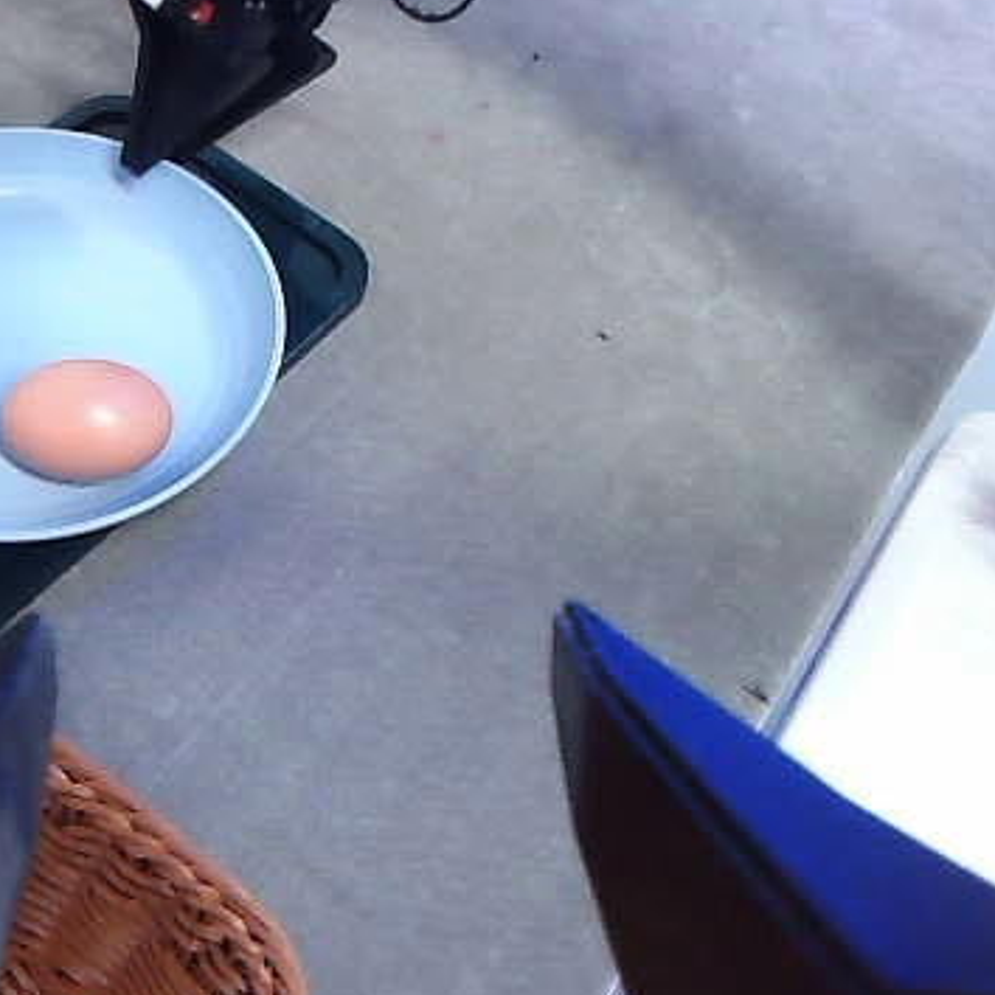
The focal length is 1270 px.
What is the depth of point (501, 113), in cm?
64.9
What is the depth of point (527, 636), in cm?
46.2
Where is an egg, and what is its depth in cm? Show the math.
Pixel: (82, 420)
Opposite edges: (84, 361), (84, 482)
Size in the image = 482 - 361 = 121 px
Physical size ≈ 4.4 cm
Depth = focal length × physical size / size in the image = 1270 × 4.4 / 121 = 46.2 cm
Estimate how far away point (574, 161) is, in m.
0.633
